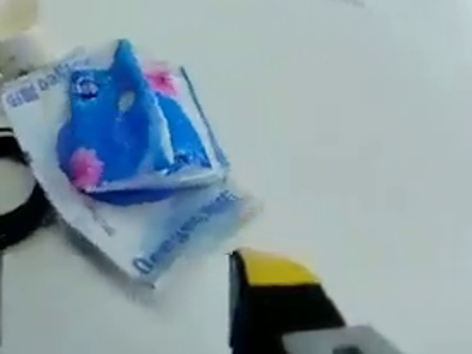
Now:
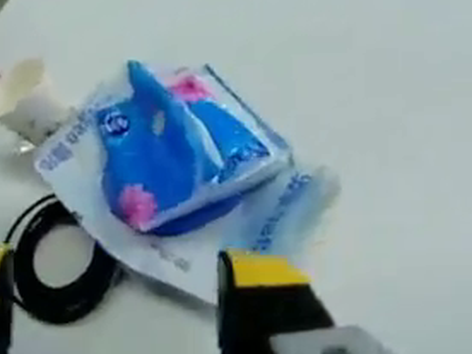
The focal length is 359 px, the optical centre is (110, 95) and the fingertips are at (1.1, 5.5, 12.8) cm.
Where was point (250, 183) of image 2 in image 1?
[187, 184]
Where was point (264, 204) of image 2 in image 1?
[190, 204]
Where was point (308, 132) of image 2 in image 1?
[247, 160]
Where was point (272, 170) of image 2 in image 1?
[208, 180]
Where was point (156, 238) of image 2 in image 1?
[93, 201]
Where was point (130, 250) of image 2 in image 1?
[68, 204]
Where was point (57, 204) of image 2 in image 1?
[10, 139]
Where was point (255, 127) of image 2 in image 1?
[205, 138]
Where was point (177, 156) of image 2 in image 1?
[134, 137]
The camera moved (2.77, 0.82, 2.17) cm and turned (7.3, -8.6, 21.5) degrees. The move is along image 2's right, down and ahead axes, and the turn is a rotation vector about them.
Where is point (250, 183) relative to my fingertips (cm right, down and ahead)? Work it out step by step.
In image 1: (187, 184)
Lens distortion: too large to triangulate
Depth by eye ≈ 19.5 cm
Right of the camera ≈ 8.2 cm
Down from the camera ≈ 5.1 cm
Offset = (right, down, depth) - fingertips = (8.2, 5.1, 19.5) - (1.1, 5.5, 12.8) = (7.1, -0.4, 6.7) cm
If I closed now, would that point be between the fingertips? no
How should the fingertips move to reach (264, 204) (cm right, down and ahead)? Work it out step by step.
In image 1: (190, 204)
Lens distortion: too large to triangulate
Depth by eye ≈ 19.0 cm
Right of the camera ≈ 9.0 cm
Down from the camera ≈ 6.4 cm
Offset = (right, down, depth) - fingertips = (9.0, 6.4, 19.0) - (1.1, 5.5, 12.8) = (7.9, 0.9, 6.2) cm
If I closed now, would that point be between the fingertips? no
